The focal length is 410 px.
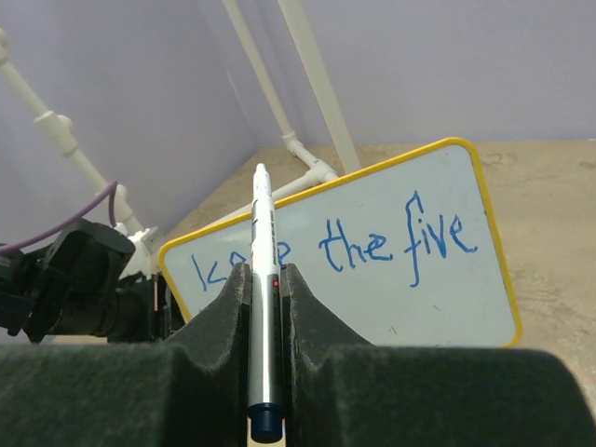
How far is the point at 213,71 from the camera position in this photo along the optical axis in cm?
94.5

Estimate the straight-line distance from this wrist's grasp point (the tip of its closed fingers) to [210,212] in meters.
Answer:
0.750

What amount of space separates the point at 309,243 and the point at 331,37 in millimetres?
540

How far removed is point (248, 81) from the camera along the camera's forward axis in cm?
95.5

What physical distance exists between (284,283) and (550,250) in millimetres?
466

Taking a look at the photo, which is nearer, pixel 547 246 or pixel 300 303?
pixel 300 303

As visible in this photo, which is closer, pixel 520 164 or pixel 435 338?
pixel 435 338

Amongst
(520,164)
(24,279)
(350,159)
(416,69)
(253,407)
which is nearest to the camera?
(253,407)

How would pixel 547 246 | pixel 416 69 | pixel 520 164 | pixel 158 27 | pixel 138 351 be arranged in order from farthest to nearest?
pixel 158 27 → pixel 416 69 → pixel 520 164 → pixel 547 246 → pixel 138 351

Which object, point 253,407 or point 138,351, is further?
point 253,407

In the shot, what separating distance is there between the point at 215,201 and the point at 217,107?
23.7cm

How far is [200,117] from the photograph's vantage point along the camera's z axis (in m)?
0.931

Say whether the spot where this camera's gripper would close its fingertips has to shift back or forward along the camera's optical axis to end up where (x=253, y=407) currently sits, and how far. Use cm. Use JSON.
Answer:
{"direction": "back", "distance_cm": 5.6}

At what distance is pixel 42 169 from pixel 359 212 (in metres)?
0.620

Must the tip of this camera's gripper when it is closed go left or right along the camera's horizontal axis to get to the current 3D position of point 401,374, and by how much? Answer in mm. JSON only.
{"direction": "right", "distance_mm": 20}

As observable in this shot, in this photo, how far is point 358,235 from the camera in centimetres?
36.1

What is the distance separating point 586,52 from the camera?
0.562m

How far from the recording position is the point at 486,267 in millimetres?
367

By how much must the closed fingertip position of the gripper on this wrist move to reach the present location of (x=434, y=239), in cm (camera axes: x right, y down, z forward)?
(13.0, -1.4, 21.3)

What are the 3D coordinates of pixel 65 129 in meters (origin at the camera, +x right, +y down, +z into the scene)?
(-0.365, -0.147, 0.611)

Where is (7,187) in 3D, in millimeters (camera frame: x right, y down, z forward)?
(-497, -62, 656)

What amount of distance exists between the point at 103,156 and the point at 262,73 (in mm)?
364

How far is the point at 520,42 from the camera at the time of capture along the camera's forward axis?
597 millimetres

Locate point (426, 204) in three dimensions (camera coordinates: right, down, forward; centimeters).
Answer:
(10.8, -1.6, 35.1)

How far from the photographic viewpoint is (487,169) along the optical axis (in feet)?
2.130

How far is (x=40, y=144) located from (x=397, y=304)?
666mm

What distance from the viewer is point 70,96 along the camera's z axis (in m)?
0.710
